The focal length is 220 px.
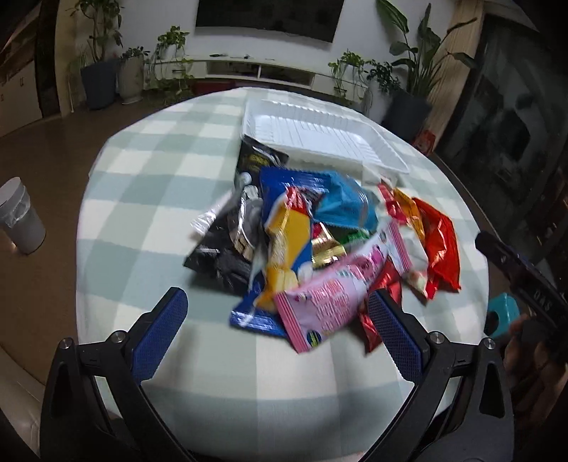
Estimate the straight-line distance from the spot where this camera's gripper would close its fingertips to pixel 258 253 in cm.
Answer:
7.3

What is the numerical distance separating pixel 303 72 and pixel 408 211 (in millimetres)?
2256

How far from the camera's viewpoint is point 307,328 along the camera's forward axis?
0.537 ft

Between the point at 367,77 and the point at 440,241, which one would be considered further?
the point at 367,77

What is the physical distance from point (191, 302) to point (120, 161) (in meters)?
0.271

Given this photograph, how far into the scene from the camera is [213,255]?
7.12 inches

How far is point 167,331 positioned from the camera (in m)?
0.082

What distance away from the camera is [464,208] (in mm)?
387

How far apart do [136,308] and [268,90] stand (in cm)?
67.2

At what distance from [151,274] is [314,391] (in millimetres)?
179

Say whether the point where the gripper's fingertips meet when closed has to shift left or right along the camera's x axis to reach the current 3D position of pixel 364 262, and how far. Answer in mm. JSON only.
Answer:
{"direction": "right", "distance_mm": 75}

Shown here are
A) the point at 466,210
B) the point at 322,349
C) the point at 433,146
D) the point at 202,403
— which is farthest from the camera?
the point at 433,146

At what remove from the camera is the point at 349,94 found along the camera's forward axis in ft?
6.269

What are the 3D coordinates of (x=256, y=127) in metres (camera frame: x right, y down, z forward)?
(-0.043, -0.202, 0.396)

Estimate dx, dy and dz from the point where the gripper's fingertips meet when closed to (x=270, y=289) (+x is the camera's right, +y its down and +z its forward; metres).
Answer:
(-0.006, 0.011, 0.038)

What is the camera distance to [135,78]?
145.5 centimetres

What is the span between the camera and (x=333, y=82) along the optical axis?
1.832m

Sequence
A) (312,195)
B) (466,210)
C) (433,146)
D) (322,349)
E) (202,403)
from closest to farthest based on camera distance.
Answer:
(202,403), (322,349), (312,195), (466,210), (433,146)

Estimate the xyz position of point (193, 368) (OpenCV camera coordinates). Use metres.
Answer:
(-0.067, 0.109, 0.139)

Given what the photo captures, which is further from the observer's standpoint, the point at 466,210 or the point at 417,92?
the point at 417,92

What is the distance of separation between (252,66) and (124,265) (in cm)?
238.2

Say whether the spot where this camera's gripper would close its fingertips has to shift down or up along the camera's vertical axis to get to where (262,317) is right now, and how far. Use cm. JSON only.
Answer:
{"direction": "down", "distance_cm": 3.7}

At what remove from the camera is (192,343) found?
0.152 meters

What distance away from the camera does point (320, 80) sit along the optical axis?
1.818 meters

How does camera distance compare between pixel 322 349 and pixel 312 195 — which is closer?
pixel 322 349

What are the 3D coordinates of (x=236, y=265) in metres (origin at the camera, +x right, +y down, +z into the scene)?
(-0.036, 0.030, 0.188)

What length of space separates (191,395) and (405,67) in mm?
3012
